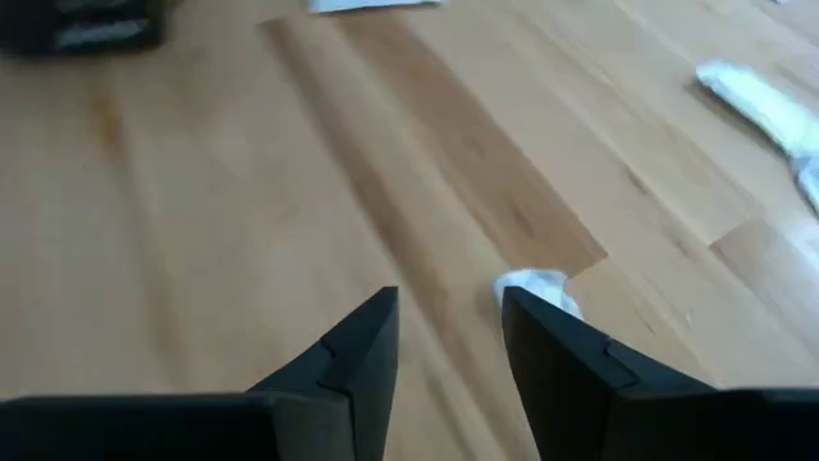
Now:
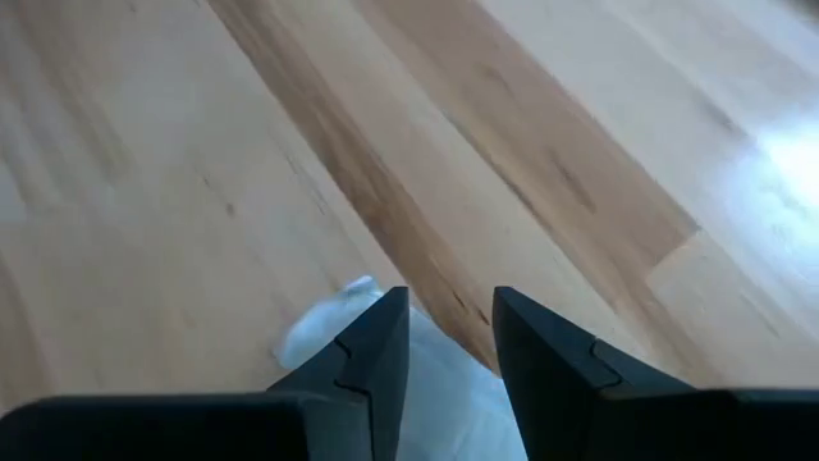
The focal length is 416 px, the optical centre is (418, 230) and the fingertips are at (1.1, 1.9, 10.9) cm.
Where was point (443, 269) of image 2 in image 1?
[429, 273]
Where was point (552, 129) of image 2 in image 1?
[511, 183]
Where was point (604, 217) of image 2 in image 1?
[540, 242]
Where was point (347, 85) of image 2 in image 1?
[376, 146]
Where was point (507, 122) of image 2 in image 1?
[480, 177]
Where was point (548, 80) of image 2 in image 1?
[512, 148]
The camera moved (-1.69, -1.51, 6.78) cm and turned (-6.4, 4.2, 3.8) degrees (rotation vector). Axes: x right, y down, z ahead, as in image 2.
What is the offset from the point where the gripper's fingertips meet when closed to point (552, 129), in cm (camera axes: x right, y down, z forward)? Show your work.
Same point in image 1: (511, 183)
Lens distortion: small
With the camera's turn undone = (511, 183) rotated by (6.4, -4.2, -3.8) degrees = (476, 131)
Shift in x = 476 - 552 = -76 px
Pixels from centre = 476 - 418 = 58 px
Depth = (focal length * move right - pixels from centre * move ahead) / shift = (416 * (-1.69) - 58 * 6.78) / (-76) = (-703.04 - 393.24) / (-76) = -1096.28 / (-76) = 14.4 cm
Right of the camera = (x - centre x) * depth / focal length = (552 - 418) * 14.4 / 416 = 4.6 cm
Down from the camera = (y - centre y) * depth / focal length = (129 - 230) * 14.4 / 416 = -3.5 cm
Offset = (right, down, depth) - fingertips = (4.6, -3.5, 14.4) - (1.1, 1.9, 10.9) = (3.5, -5.4, 3.5) cm
Is that point where the fingertips would close? no
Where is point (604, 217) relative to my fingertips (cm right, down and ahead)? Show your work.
Same point in image 1: (540, 242)
Lens distortion: small
With the camera's turn undone = (540, 242) rotated by (6.4, -4.2, -3.8) degrees = (507, 189)
Shift in x = 507 - 604 = -97 px
Pixels from centre = 507 - 418 = 89 px
Depth = (focal length * move right - pixels from centre * move ahead) / shift = (416 * (-1.69) - 89 * 6.78) / (-97) = (-703.04 - 603.42) / (-97) = -1306.46 / (-97) = 13.5 cm
Right of the camera = (x - centre x) * depth / focal length = (604 - 418) * 13.5 / 416 = 6.0 cm
Down from the camera = (y - centre y) * depth / focal length = (217 - 230) * 13.5 / 416 = -0.4 cm
Offset = (right, down, depth) - fingertips = (6.0, -0.4, 13.5) - (1.1, 1.9, 10.9) = (4.9, -2.3, 2.6) cm
Is that point where the fingertips would close? no
